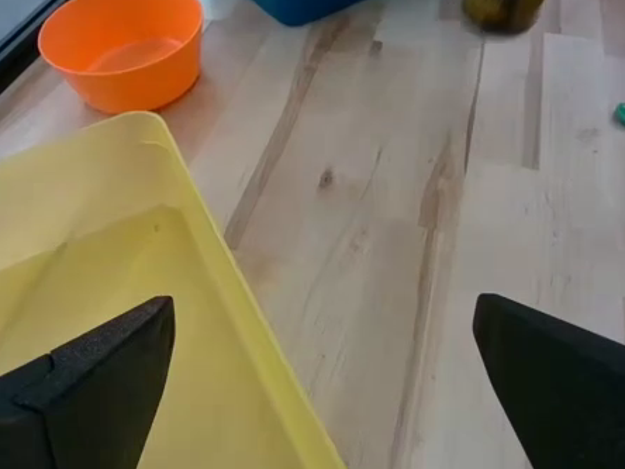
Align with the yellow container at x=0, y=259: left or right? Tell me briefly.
Left, no doubt.
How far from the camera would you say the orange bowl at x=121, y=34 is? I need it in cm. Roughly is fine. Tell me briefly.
Close to 38 cm.
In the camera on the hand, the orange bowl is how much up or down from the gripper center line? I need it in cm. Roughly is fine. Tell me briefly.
You need 8 cm up.
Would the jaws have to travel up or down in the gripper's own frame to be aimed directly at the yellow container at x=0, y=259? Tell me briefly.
It's down in the gripper's frame.
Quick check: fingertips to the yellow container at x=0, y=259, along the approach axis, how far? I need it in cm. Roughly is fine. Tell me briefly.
15 cm along the approach axis.
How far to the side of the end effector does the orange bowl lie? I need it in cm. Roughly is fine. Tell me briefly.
Roughly 15 cm to the left for the orange bowl.
